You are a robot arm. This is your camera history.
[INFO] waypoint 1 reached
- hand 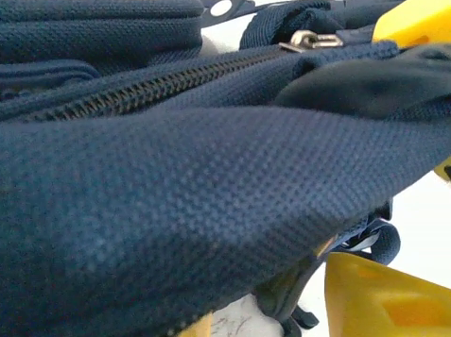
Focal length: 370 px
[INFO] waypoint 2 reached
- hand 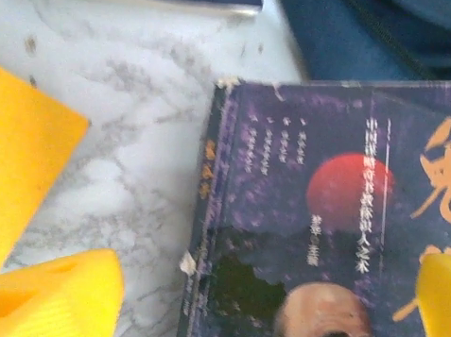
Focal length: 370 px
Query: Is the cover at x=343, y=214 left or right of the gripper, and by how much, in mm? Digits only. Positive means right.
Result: 32
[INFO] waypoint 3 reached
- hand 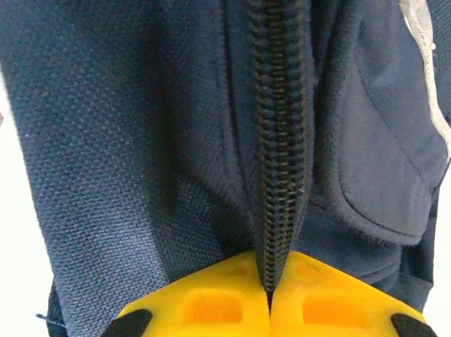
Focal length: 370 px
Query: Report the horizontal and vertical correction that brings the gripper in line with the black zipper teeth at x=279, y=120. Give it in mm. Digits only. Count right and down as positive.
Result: 1, -47
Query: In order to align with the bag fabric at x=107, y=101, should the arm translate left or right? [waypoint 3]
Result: left
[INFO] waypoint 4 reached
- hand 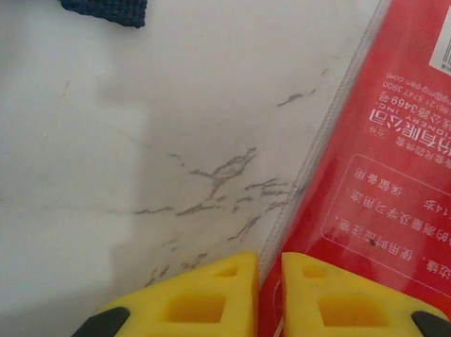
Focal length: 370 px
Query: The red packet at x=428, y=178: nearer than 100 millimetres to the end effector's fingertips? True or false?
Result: True.
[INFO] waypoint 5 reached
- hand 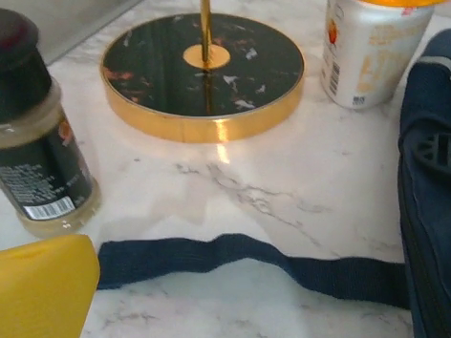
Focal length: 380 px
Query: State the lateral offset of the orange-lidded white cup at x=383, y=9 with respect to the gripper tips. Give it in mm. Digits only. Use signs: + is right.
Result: 56
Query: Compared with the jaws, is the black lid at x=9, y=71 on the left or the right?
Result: left
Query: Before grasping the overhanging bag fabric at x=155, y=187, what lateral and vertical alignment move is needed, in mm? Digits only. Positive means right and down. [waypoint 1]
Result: -13, -48
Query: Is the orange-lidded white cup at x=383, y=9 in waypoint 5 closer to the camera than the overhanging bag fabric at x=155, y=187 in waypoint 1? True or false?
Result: False.
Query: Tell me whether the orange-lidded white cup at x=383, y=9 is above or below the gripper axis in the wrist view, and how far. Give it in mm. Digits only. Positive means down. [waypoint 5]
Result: -32
